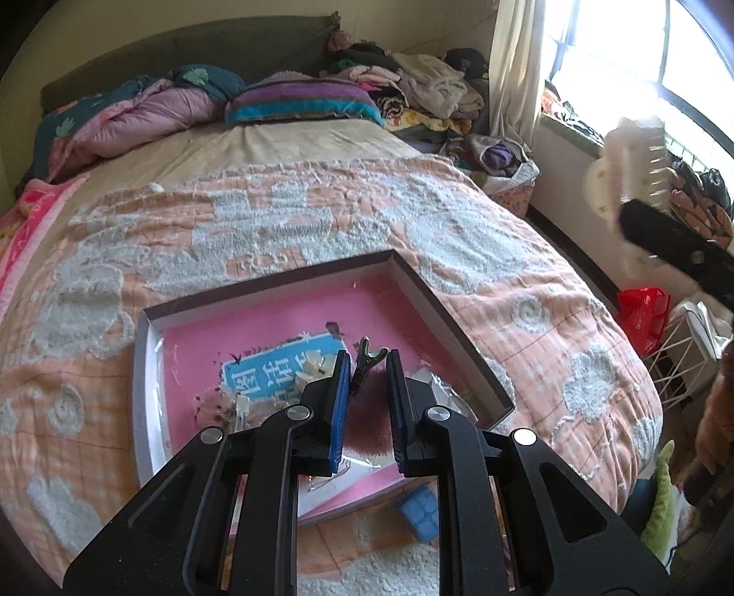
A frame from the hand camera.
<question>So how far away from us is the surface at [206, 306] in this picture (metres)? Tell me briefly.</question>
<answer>About 0.263 m from the camera.</answer>
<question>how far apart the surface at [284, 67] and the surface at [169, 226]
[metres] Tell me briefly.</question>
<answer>Around 1.589 m, point to point.</answer>
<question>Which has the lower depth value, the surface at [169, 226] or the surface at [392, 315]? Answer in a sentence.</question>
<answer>The surface at [392, 315] is nearer.</answer>
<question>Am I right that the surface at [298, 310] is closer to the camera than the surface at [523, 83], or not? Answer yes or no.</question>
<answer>Yes</answer>
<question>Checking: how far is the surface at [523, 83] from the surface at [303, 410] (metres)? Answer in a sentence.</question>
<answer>The distance is about 1.909 m.</answer>
